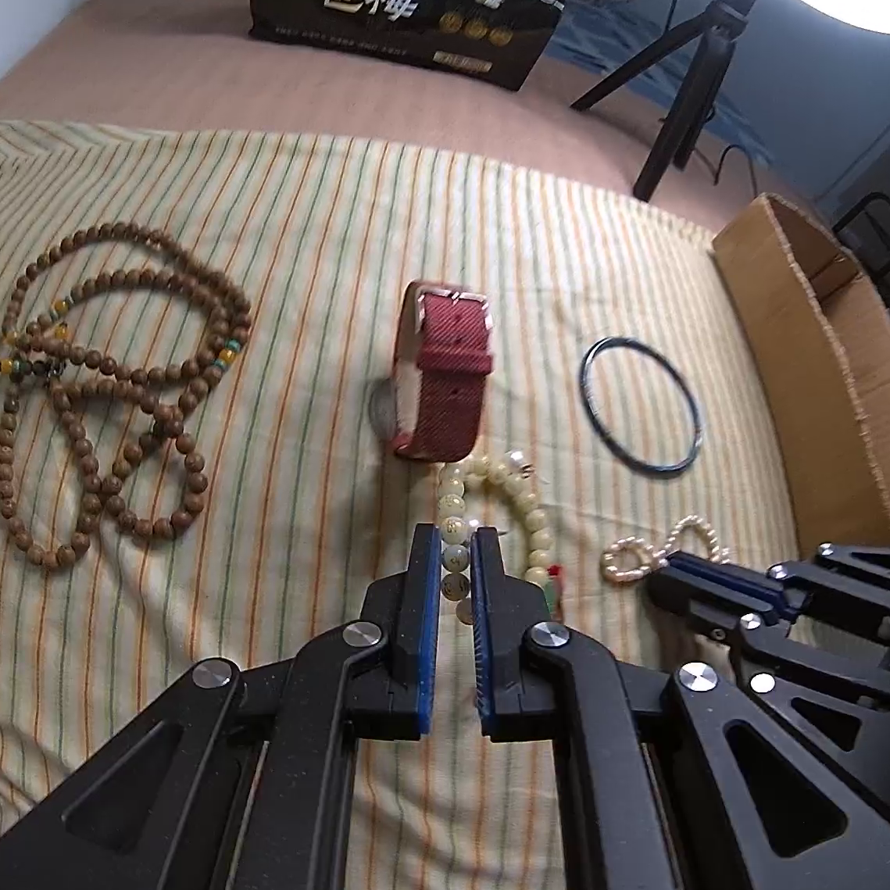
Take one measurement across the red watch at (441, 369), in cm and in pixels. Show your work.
True size: about 5.0 cm
Endpoints: (431, 460), (452, 286)
Apparent size = sqrt((452 - 431)^2 + (460 - 286)^2) = 175 px
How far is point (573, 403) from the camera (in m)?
0.195
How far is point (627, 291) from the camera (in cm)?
24.3
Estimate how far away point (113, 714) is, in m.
0.097
